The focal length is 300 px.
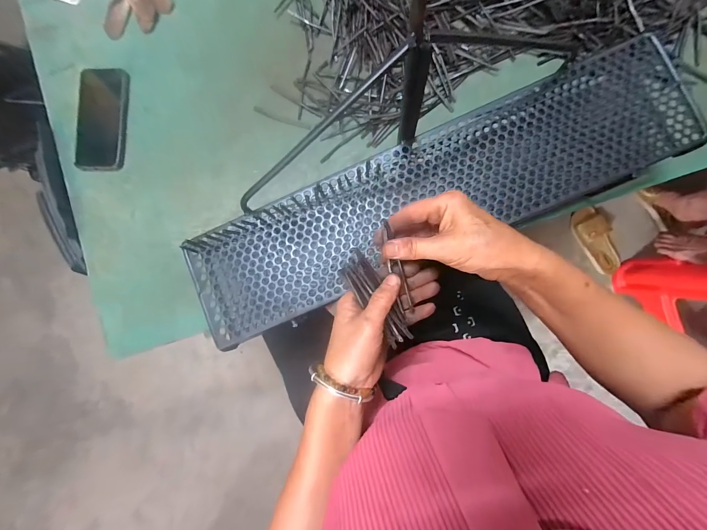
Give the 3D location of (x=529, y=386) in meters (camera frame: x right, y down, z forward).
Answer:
(0.156, 0.107, 0.265)

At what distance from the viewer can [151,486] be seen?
1.111m

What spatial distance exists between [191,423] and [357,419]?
1084mm

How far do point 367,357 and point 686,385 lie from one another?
0.275m

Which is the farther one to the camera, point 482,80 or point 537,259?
point 482,80

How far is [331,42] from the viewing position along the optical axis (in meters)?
0.462

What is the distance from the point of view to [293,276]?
357 millimetres

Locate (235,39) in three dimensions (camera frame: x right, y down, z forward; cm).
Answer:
(-18.3, -35.1, 46.5)

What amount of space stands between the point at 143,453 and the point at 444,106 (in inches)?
57.82

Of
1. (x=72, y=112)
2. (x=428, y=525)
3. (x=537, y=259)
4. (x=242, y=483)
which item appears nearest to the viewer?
(x=428, y=525)

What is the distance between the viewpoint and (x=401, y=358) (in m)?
0.435

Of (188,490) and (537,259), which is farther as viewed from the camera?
(188,490)

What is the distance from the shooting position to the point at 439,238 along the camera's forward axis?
262mm

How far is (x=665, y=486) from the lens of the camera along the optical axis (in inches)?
6.30

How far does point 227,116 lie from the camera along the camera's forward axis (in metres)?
0.464

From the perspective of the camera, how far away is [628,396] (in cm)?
28.4

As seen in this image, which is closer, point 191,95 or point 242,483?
point 191,95

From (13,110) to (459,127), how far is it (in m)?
1.488

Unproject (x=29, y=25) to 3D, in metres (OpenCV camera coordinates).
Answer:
(-0.541, -0.400, 0.499)

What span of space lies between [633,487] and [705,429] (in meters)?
0.102

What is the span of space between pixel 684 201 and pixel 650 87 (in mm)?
828

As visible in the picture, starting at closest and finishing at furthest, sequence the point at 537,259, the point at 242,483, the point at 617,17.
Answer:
1. the point at 537,259
2. the point at 617,17
3. the point at 242,483

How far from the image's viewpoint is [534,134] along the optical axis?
346mm
